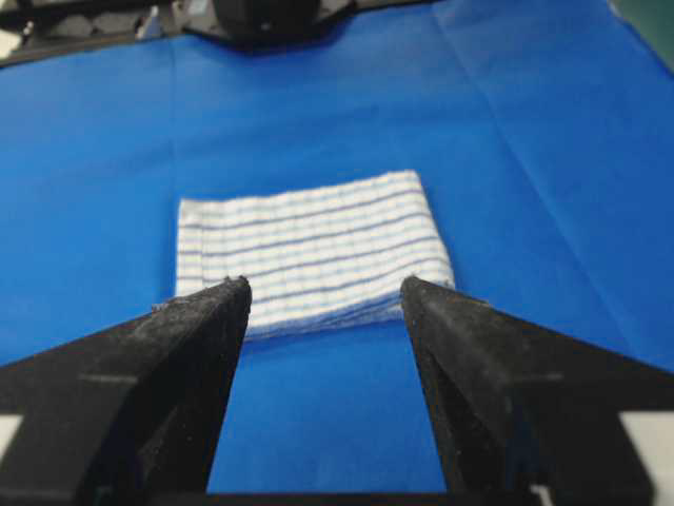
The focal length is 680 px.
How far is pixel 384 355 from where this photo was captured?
16.44 inches

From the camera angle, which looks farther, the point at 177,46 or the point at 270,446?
the point at 177,46

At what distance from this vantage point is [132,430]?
0.088 meters

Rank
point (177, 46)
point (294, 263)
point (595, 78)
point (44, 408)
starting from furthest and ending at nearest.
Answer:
1. point (177, 46)
2. point (595, 78)
3. point (294, 263)
4. point (44, 408)

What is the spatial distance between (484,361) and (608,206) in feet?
1.447

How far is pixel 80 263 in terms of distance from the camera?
0.515 meters

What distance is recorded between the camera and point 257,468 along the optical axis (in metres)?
0.372

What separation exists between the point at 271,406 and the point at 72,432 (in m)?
0.328

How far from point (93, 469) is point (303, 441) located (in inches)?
12.29

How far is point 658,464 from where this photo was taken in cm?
7.7

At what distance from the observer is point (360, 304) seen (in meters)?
0.434

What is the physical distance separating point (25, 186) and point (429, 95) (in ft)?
1.223

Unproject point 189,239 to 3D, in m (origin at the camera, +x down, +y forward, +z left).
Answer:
(-0.017, 0.505, 0.106)

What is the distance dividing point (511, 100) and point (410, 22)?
0.199m

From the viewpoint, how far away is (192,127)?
64.4cm

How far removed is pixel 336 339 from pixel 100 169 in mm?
303

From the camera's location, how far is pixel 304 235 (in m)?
0.502

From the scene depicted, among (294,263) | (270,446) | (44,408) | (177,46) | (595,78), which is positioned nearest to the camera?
(44,408)

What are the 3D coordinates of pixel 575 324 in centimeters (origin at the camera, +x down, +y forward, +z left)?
(3.7, 42.0, -14.9)

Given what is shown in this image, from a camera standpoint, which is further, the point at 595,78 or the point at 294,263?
the point at 595,78

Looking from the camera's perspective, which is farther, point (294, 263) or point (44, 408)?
point (294, 263)

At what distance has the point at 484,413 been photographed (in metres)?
0.097

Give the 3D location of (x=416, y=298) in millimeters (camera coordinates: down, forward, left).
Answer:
(7, 139, -17)
